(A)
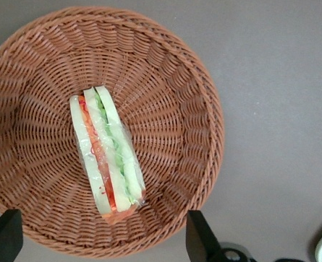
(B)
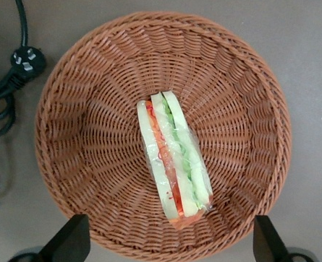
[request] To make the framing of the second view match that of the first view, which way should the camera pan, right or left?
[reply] right
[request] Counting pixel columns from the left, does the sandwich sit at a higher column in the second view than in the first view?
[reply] yes
